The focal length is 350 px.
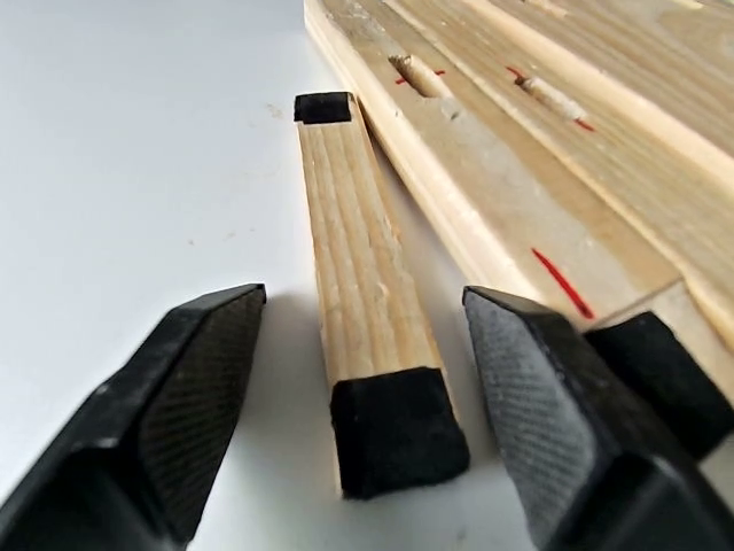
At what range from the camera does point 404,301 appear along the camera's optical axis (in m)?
0.089

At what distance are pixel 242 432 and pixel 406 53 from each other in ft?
0.540

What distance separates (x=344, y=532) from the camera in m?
0.071

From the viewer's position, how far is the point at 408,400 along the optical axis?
0.077 meters

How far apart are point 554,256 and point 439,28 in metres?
0.148

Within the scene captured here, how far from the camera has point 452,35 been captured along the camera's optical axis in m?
0.169

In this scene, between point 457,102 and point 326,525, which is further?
point 457,102

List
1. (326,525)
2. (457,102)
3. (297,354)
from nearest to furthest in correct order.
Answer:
(326,525) < (297,354) < (457,102)

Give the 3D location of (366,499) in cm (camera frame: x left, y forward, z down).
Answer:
(0.0, 6.9, 4.2)

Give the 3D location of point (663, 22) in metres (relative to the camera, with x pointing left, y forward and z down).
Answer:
(-0.159, 0.181, -0.140)

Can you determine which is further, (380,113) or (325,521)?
(380,113)

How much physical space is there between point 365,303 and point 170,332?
0.143 ft

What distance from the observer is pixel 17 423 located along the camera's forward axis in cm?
8.3

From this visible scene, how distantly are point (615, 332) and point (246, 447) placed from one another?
86 millimetres

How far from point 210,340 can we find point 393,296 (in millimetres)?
44

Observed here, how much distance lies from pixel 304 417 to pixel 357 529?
2.6 cm

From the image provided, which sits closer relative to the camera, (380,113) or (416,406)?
(416,406)

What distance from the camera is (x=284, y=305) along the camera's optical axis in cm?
10.6

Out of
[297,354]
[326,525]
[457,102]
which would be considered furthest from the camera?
[457,102]

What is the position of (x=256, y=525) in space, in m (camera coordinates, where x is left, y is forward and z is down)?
(0.022, 0.072, 0.050)

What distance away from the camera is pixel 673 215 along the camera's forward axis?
9.8cm

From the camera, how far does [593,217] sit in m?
0.098

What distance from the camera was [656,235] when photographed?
0.306 feet
